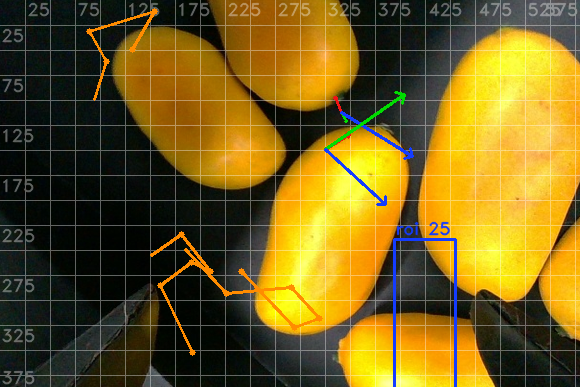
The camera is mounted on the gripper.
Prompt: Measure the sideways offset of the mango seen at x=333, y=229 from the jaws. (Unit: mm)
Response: Right: 15 mm

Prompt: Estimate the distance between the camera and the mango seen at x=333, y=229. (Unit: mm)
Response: Roughly 178 mm

